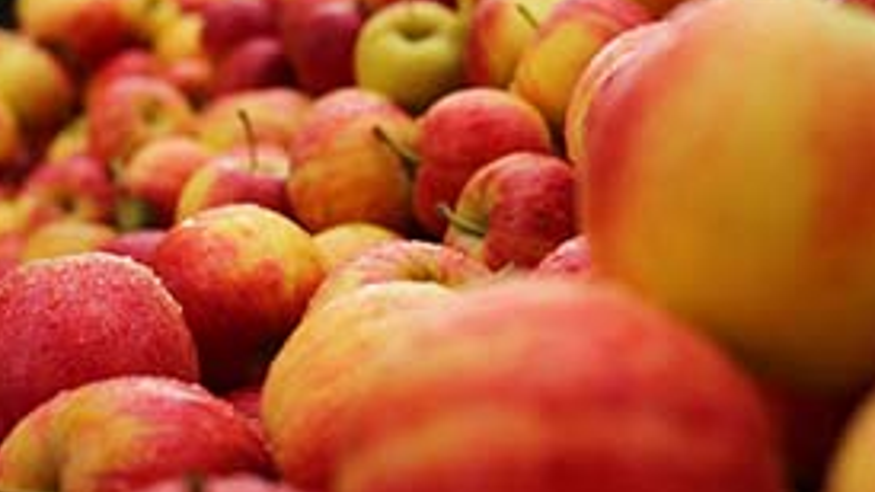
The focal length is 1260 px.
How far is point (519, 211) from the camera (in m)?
0.466
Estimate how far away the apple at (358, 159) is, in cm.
57.9
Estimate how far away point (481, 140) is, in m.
0.542
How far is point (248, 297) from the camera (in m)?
0.478
